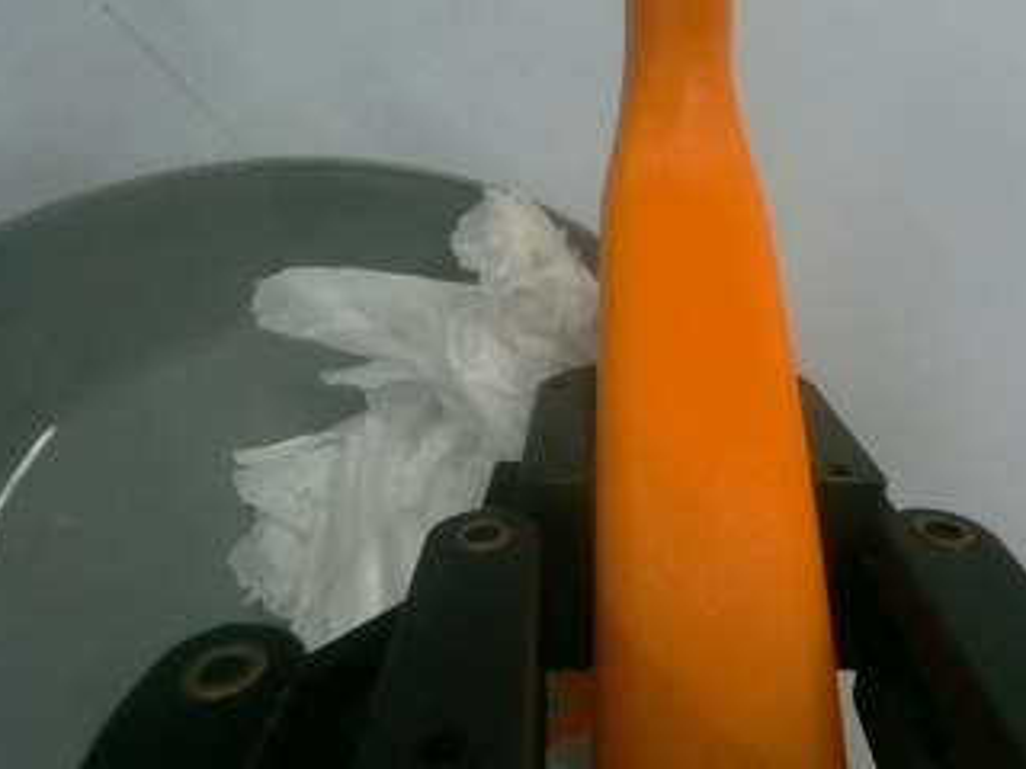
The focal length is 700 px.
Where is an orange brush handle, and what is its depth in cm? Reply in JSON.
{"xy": [716, 658], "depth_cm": 6.6}
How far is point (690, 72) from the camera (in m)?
0.106
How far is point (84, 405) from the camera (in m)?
0.174
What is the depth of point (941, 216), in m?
0.180
